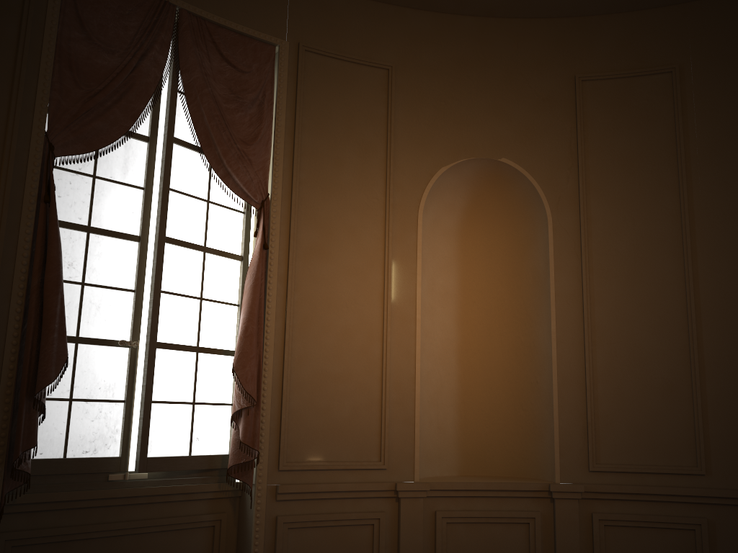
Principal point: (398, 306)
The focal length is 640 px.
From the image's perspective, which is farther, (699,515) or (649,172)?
(649,172)

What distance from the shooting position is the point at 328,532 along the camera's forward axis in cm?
391

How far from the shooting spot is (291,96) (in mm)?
4245

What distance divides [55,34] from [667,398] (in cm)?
416

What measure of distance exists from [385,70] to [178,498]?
316 cm

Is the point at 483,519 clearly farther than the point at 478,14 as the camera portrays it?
No

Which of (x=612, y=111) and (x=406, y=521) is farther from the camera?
(x=612, y=111)

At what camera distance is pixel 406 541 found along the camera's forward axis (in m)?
4.00

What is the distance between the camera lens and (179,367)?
3.73m

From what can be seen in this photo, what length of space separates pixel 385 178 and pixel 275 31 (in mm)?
1207

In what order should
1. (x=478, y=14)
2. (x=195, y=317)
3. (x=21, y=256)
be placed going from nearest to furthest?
(x=21, y=256), (x=195, y=317), (x=478, y=14)

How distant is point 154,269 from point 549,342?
2.59 m

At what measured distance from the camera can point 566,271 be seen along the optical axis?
444cm

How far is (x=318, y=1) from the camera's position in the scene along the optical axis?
14.6ft

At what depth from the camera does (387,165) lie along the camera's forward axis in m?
4.42

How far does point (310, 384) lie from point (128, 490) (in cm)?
117

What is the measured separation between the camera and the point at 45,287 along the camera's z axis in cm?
305

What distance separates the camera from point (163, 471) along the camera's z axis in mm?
3661

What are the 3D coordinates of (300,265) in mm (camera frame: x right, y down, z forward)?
(-626, -261, 4096)

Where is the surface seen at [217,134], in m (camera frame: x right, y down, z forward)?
(-1.10, -1.04, 3.89)

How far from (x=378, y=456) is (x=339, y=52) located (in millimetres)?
2776

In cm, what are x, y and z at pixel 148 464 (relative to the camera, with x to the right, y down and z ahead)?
(-137, 87, 350)

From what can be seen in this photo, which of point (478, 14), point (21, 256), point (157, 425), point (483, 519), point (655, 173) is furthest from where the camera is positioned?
point (478, 14)
